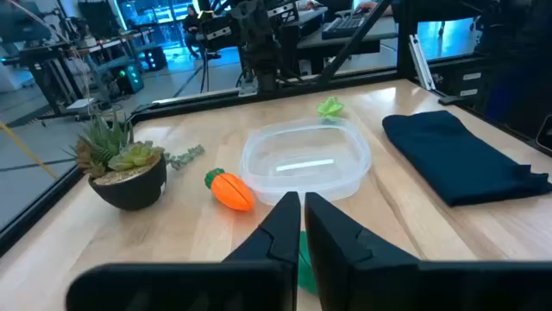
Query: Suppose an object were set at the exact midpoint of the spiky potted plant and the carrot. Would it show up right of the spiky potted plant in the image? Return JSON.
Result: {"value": "yes"}
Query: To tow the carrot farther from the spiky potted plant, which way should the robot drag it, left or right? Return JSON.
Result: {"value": "right"}
